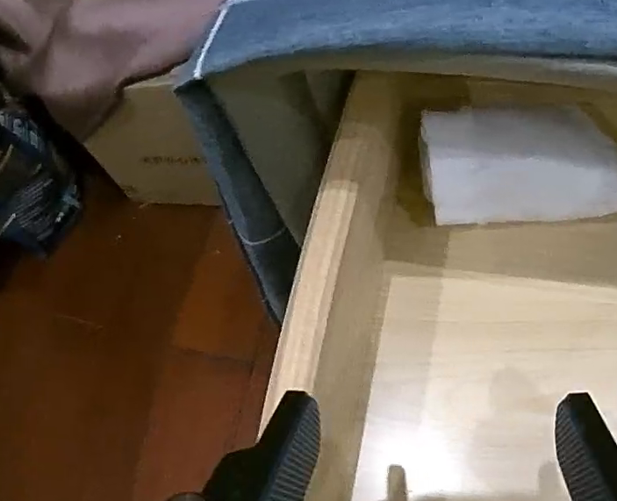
Relative to the camera, pixel (313,30) sits at a depth of 14.1 centimeters.
Seen from the camera, of pixel (254,177) and pixel (63,203) the further one is pixel (63,203).
Along the camera's viewing axis, pixel (336,214) is 19.7 centimeters out.
Between pixel (253,386) and pixel (176,42), the one that lies farther from the camera is pixel (253,386).
The distance from the camera to pixel (174,368) is 63.2 centimeters.
